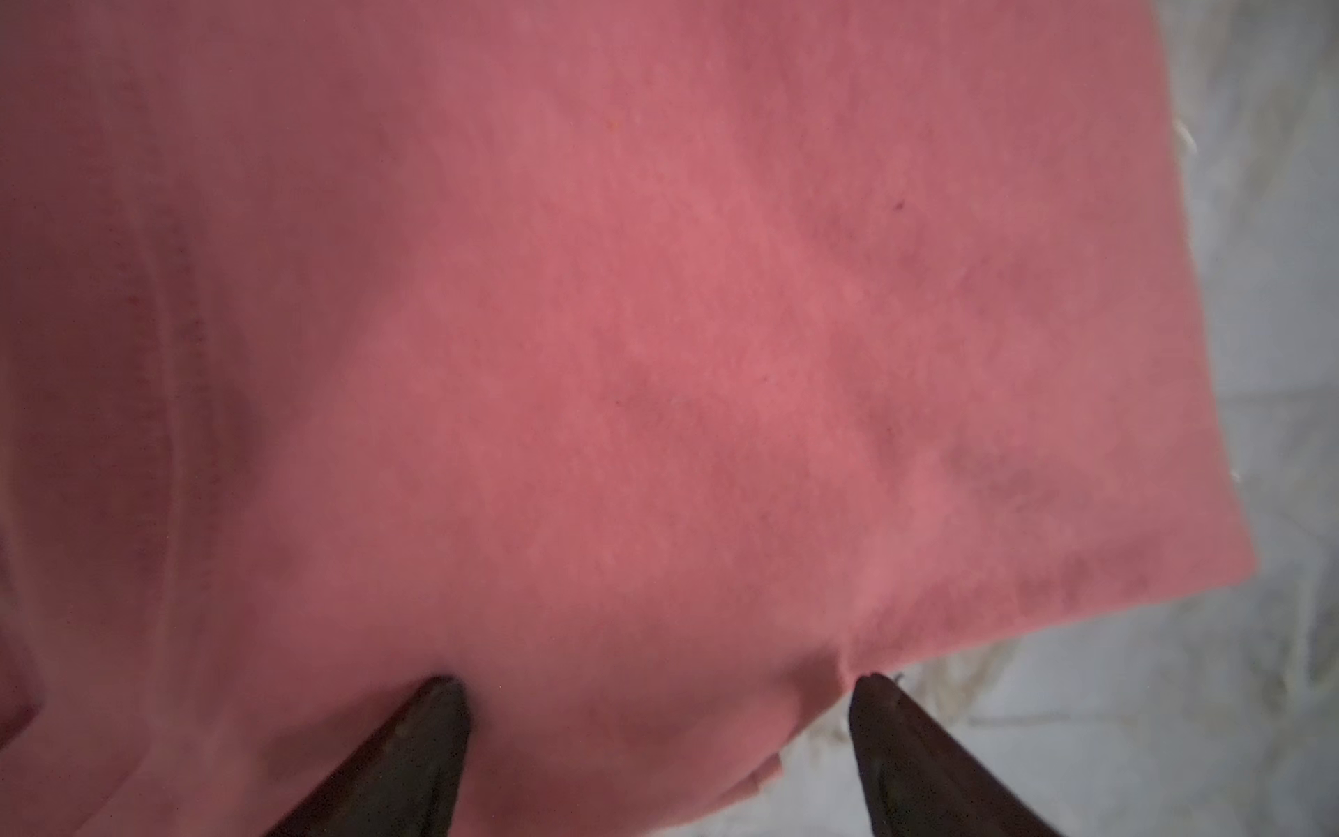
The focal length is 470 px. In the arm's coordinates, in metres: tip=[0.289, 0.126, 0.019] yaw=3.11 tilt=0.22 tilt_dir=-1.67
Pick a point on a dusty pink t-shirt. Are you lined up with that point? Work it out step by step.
Dusty pink t-shirt: pixel (630, 361)
Where the gripper would land: (663, 696)
Offset right in the picture ≈ -0.005 m
Offset up in the picture ≈ 0.064 m
Picture right, in the arm's axes = (cos(yaw), sin(yaw)) = (cos(3.11), sin(3.11)) = (-1.000, 0.032)
Picture up, in the arm's axes = (-sin(yaw), cos(yaw)) = (-0.032, -1.000)
Move = offset right × picture right + offset up × picture up = -0.005 × (-1.000, 0.032) + 0.064 × (-0.032, -1.000) = (0.003, -0.064) m
New position = tip + move = (0.289, 0.126) + (0.003, -0.064) = (0.292, 0.062) m
Length of the move = √(0.003² + (-0.064)²) = 0.064 m
Lined up (within 0.02 m)? 0.064 ≥ 0.02, so no
